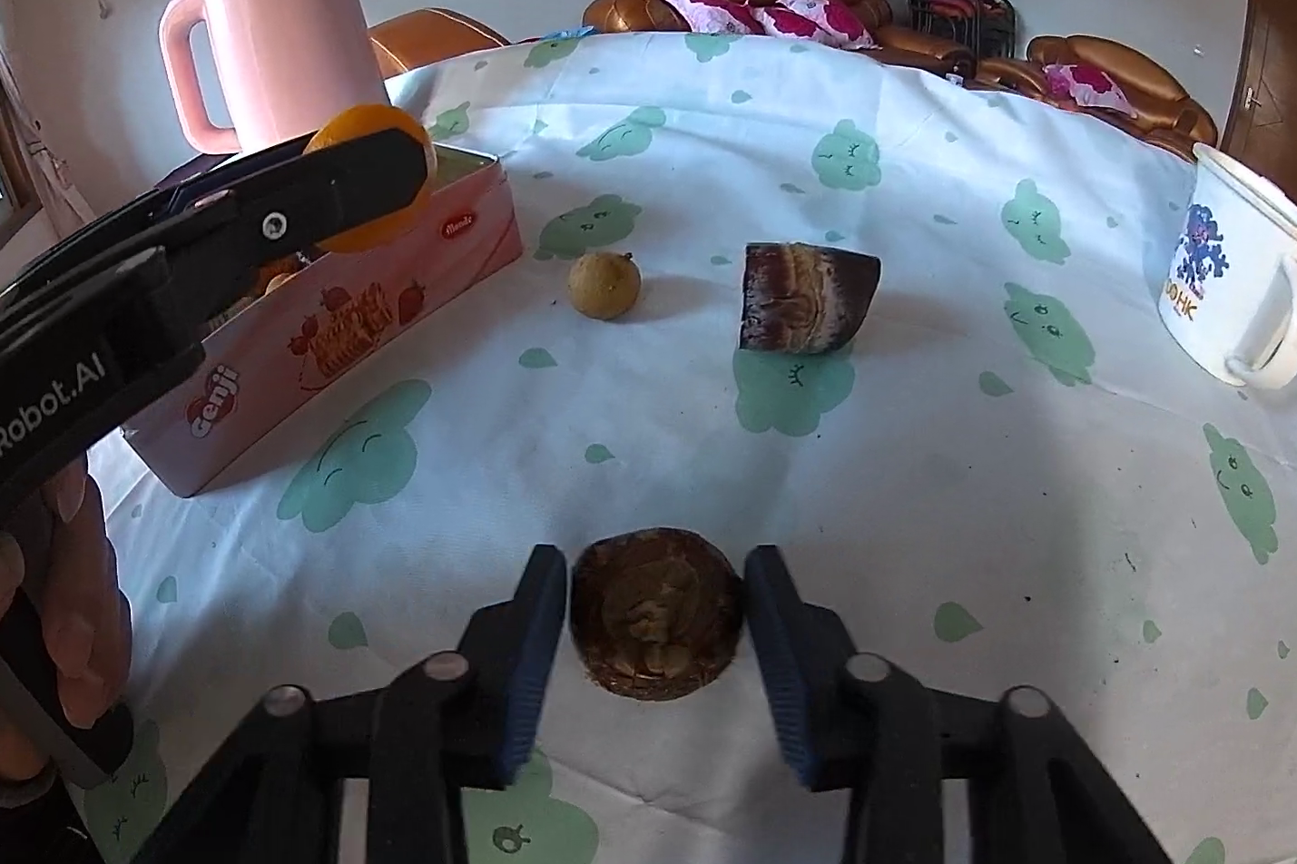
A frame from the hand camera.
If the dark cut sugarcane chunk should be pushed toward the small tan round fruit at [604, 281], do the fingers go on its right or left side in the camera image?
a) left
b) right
b) right
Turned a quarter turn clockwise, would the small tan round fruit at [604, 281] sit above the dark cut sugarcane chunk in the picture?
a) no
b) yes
b) yes
